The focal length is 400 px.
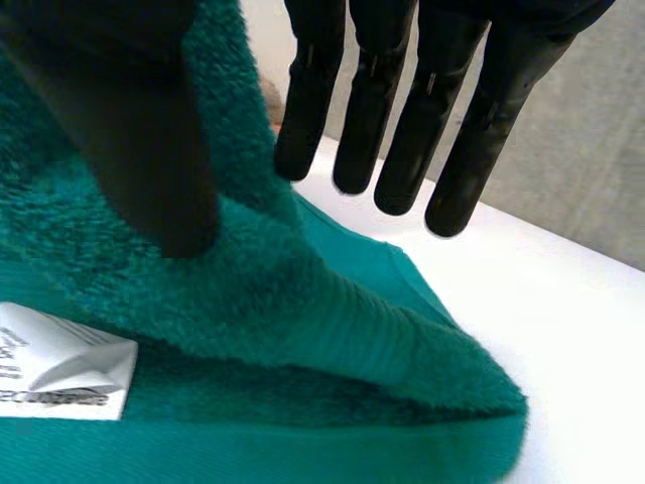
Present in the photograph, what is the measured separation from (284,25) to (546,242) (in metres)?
0.606

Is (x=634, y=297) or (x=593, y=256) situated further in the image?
(x=593, y=256)

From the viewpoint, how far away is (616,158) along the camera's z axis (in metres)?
0.464

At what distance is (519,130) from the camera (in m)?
0.546

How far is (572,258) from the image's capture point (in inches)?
16.22

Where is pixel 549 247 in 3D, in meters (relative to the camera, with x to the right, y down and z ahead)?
(0.253, 0.010, 0.432)

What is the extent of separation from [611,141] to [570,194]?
0.073 m

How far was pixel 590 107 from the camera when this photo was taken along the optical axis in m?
0.480

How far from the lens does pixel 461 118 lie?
609 millimetres

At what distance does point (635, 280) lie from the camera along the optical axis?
0.395 meters

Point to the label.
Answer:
(56,373)

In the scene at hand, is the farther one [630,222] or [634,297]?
[630,222]

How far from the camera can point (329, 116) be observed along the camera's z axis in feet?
2.754

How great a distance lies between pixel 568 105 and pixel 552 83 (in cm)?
3.7

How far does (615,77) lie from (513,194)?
0.575 ft

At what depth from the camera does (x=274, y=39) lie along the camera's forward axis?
29.63 inches

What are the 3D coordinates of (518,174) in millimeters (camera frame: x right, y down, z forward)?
(278, -89, 552)
